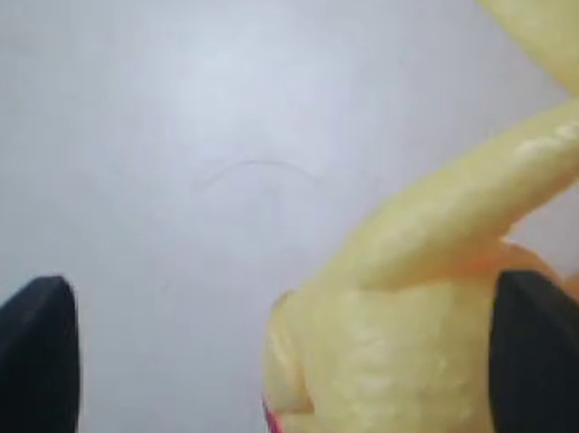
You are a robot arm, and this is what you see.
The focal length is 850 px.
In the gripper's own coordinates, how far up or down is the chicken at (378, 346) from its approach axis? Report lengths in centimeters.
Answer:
down: 5.1
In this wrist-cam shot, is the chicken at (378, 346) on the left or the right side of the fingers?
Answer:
right
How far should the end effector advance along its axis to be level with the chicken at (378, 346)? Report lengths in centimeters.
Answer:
6.7
